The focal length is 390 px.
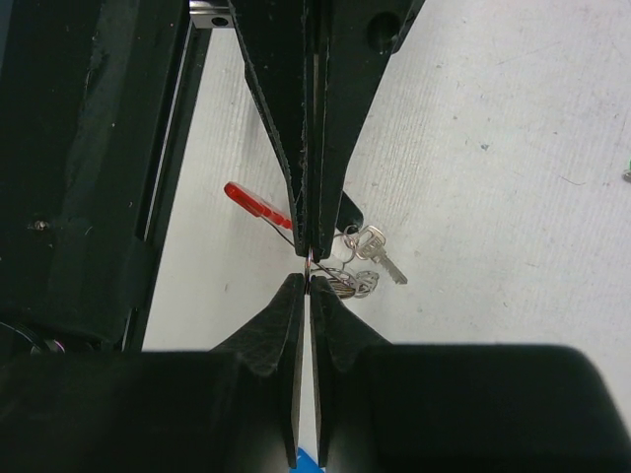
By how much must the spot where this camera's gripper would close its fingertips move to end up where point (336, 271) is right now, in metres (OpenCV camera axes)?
(0.021, 0.009, 0.149)

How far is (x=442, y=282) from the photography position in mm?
296

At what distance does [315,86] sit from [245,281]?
224 millimetres

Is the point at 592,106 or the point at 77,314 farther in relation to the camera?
the point at 77,314

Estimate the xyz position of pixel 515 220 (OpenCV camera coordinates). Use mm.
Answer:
(152, -11, 290)

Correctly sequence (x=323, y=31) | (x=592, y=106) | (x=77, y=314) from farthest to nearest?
(x=77, y=314) → (x=592, y=106) → (x=323, y=31)

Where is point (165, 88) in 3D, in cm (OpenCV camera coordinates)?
(-11.6, -11.5, 30.1)

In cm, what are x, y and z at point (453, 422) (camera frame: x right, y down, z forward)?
(1.1, 1.4, 3.0)

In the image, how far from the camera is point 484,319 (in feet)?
0.972

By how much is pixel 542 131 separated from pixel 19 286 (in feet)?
1.408

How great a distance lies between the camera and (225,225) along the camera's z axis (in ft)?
0.998

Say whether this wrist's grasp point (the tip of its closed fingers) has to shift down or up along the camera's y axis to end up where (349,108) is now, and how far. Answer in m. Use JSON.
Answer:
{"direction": "up", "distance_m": 0.053}

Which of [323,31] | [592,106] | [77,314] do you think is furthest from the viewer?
[77,314]

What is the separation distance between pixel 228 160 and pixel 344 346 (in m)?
0.246

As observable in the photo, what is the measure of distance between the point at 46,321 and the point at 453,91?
0.370 meters

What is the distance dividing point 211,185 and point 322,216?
19.7 centimetres

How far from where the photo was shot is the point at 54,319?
31.6 cm

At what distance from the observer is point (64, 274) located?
0.313 m

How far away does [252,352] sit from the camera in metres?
0.078

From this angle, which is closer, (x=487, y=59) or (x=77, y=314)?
(x=487, y=59)

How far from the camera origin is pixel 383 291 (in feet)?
0.983

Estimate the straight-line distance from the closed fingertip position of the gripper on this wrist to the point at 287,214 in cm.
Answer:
15.7

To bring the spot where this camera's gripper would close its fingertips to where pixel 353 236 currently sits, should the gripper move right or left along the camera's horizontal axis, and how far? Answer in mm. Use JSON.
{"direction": "right", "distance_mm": 33}

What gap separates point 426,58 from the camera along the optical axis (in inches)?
11.30

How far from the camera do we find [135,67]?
0.984 feet

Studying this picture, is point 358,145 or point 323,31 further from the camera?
point 358,145

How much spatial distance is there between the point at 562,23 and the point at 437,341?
0.253m
